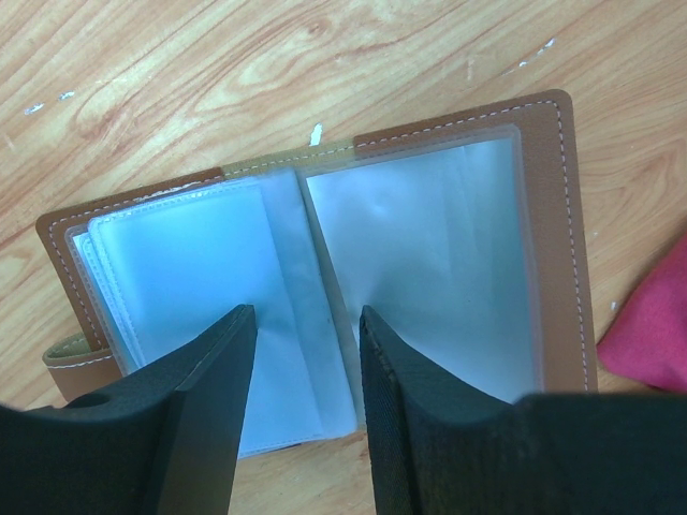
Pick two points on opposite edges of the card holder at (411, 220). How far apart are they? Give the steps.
Physical size ~ 14.9 cm
Edge pixels: (84, 331), (582, 238)
Apparent size = sqrt((582 - 84)**2 + (331 - 238)**2) = 507 px
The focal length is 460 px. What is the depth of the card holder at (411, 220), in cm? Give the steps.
Distance from the camera = focal length * physical size / apparent size = 460 * 14.9 / 507 = 13.5 cm
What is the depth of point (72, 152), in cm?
14.0
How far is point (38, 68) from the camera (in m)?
0.13
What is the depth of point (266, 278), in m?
0.14
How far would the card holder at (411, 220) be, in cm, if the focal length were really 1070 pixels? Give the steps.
Distance from the camera = focal length * physical size / apparent size = 1070 * 14.9 / 507 = 31.4 cm
